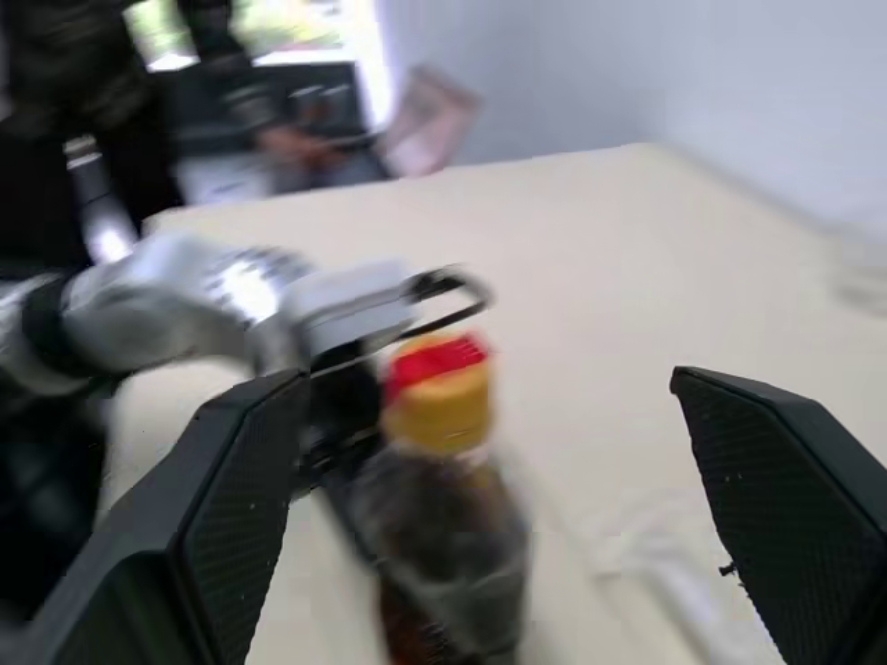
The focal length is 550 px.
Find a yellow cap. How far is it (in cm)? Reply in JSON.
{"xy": [438, 409], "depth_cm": 14.1}
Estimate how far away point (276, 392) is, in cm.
8.7
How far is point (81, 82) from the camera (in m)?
0.904
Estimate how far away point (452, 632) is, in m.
0.182
